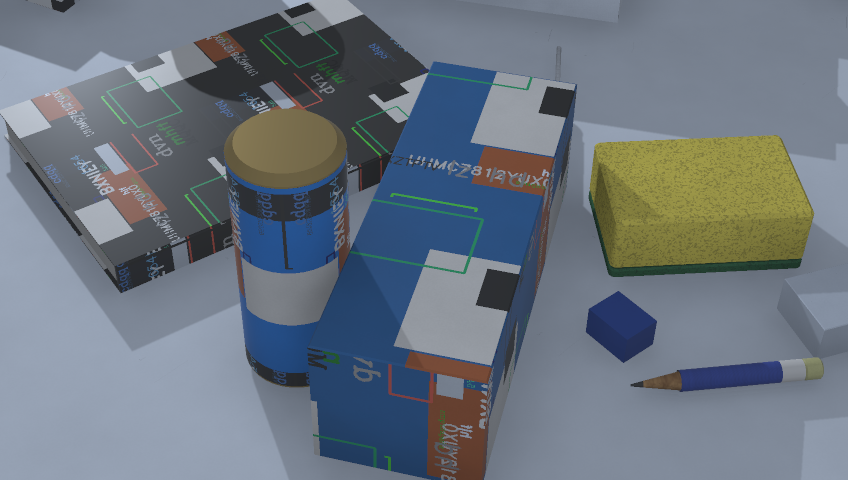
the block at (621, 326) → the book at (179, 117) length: 29 centimeters
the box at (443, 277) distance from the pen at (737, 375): 16 centimeters
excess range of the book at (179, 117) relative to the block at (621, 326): 12 centimeters
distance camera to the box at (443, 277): 61 centimeters
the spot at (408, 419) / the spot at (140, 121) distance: 28 centimeters
